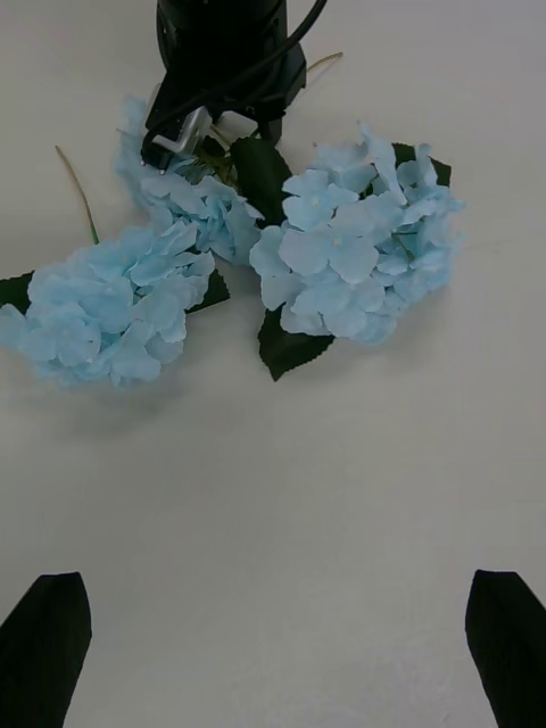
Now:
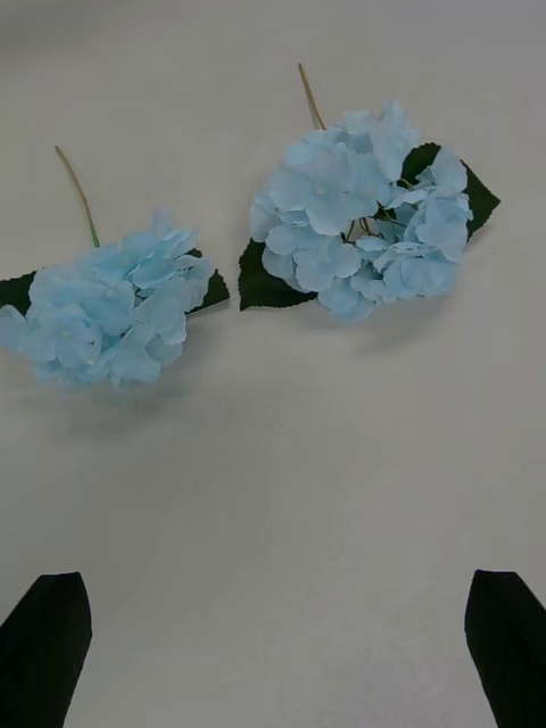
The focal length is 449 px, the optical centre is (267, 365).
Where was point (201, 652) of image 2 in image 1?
[203, 652]
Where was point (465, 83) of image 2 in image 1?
[465, 79]
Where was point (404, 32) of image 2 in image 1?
[403, 29]
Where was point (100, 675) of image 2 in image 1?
[101, 676]
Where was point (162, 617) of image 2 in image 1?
[163, 617]
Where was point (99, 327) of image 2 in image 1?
[98, 325]
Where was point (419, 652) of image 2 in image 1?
[422, 651]
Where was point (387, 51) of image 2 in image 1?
[386, 48]
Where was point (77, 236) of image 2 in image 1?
[77, 235]
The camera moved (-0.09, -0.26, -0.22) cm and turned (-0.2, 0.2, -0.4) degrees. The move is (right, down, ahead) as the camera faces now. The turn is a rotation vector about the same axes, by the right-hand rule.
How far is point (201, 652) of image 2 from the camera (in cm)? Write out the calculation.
Same point in image 1: (203, 652)
Lens distortion: small
Without the rotation = (203, 652) rotated by (0.2, -0.2, 0.4) degrees = (200, 649)
Parallax in y = 649 − 652 = -3 px, too small to triangulate
Depth ≈ 30.4 cm
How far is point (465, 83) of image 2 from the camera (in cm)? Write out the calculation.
Same point in image 1: (465, 79)
Lens distortion: small
Without the rotation = (465, 79) rotated by (0.2, -0.2, 0.4) degrees = (466, 79)
Parallax in y = 79 − 83 = -4 px, too small to triangulate
Depth ≈ 43.8 cm
